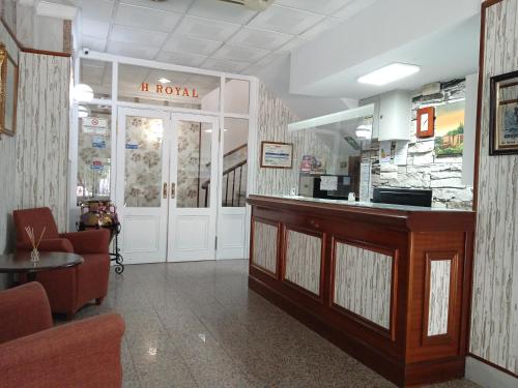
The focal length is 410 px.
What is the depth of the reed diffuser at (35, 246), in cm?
305.3
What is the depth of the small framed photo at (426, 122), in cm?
502.7
